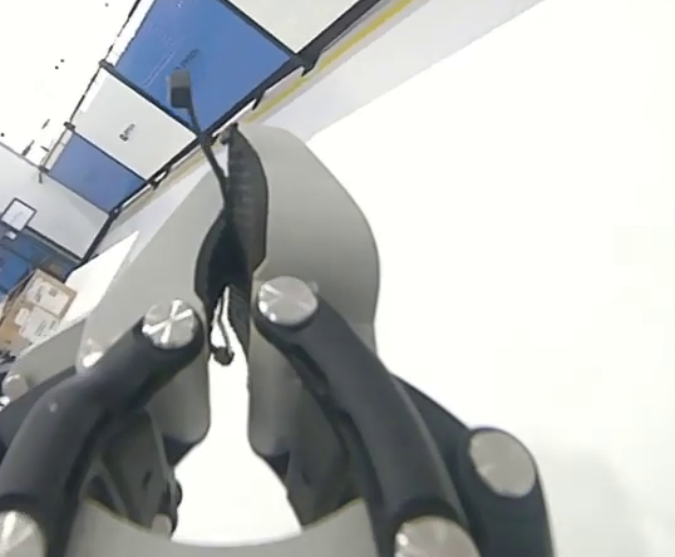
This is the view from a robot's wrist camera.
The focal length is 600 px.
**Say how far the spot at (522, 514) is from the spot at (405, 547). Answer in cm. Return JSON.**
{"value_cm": 1.8}

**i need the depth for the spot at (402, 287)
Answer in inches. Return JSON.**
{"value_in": 16.9}

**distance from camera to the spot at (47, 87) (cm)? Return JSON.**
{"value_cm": 555.4}

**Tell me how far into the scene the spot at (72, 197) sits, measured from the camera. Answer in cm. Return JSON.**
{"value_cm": 467.4}

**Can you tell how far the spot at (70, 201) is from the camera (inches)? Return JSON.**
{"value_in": 183.5}

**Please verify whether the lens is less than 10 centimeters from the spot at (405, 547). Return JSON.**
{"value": true}

